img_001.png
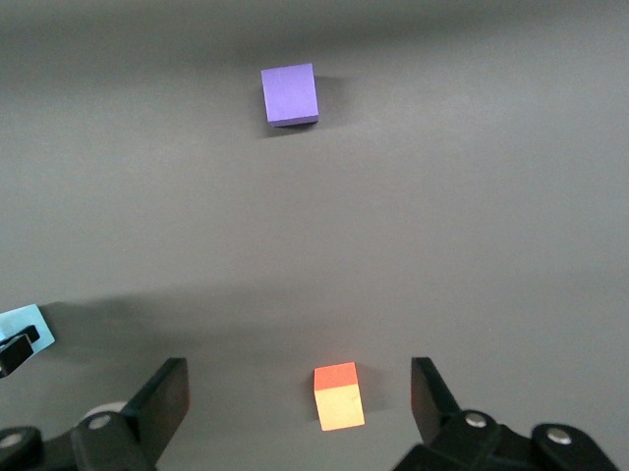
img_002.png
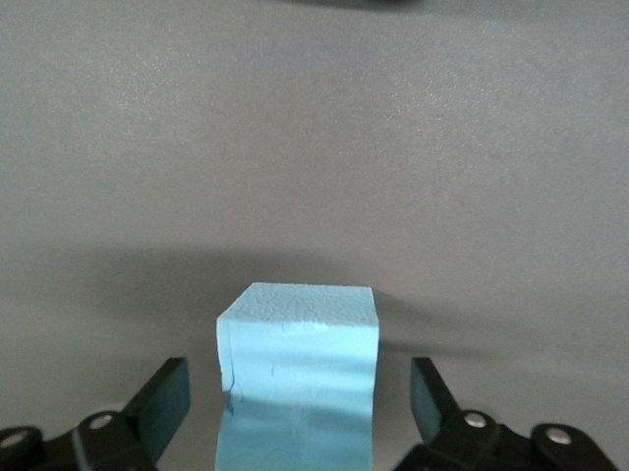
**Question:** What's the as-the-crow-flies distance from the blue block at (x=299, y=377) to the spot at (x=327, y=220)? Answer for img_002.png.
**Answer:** ~83 millimetres

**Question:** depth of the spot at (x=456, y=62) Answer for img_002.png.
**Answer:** 177 millimetres or so.

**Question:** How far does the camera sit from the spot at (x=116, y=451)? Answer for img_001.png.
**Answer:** About 94 millimetres from the camera.

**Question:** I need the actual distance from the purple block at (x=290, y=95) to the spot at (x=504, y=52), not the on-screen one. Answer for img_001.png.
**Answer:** Around 291 millimetres.

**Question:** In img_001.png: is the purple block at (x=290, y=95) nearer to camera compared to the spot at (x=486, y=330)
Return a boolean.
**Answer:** true

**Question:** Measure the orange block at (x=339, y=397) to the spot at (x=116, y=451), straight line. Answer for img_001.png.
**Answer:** About 461 millimetres apart.

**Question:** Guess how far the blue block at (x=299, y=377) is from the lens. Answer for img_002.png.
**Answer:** Roughly 126 millimetres.

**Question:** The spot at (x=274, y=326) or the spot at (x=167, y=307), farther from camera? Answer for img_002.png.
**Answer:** Probably the spot at (x=167, y=307).

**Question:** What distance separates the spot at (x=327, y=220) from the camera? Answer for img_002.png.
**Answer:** Depth: 187 millimetres.

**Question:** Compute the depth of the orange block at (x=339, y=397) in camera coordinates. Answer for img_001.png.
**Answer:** Somewhere near 517 millimetres.

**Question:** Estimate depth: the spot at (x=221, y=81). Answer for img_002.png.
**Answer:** About 182 millimetres.

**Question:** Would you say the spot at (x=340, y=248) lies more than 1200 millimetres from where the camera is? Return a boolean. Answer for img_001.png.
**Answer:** false

